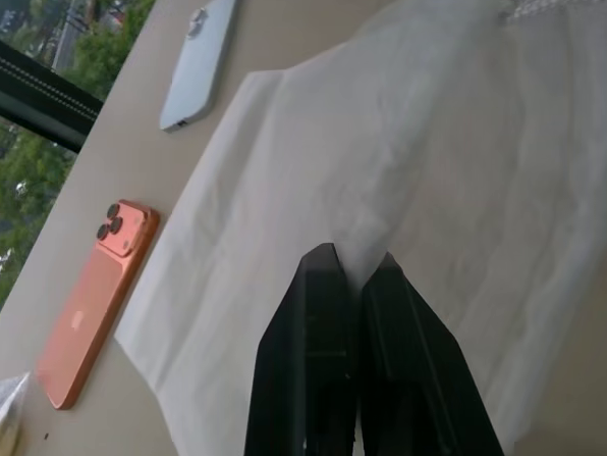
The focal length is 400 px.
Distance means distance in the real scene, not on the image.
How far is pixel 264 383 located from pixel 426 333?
27 millimetres

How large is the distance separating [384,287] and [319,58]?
236 mm

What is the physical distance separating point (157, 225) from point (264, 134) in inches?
5.51

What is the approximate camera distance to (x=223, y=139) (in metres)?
0.295

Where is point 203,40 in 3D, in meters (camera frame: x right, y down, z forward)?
(-0.102, -0.191, 0.406)

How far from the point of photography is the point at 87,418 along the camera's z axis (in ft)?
1.001

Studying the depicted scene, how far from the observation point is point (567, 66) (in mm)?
150

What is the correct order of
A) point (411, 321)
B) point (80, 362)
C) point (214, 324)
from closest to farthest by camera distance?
point (411, 321)
point (214, 324)
point (80, 362)

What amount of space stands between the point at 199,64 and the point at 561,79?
33.1 cm

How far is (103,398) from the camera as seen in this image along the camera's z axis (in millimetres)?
301

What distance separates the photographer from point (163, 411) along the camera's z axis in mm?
242

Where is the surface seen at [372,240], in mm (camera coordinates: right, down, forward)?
(14, 2, 80)

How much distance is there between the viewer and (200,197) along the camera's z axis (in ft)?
0.955

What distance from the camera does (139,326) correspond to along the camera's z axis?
0.301 metres

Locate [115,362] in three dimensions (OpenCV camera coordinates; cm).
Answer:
(-14.6, 10.5, 30.9)

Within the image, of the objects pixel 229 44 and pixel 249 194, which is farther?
pixel 229 44

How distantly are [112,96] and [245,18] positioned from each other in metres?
0.325

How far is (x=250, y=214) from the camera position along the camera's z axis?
251mm

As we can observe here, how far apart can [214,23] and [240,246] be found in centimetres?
27.2

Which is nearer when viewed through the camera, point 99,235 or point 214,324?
point 214,324

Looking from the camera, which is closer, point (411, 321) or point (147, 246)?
point (411, 321)

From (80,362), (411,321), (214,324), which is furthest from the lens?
(80,362)

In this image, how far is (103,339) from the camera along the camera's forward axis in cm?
33.4
